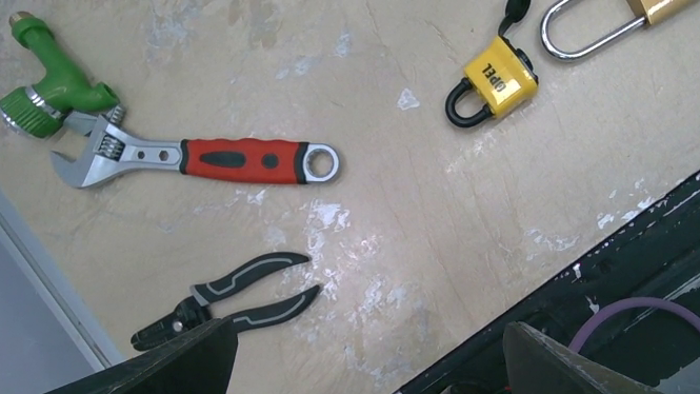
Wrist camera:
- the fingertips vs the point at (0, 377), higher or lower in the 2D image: Higher.
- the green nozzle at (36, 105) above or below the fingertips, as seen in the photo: Above.
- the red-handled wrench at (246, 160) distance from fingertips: 0.26 meters.
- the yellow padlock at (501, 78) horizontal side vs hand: Right.
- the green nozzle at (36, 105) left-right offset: 0.28 meters to the left.
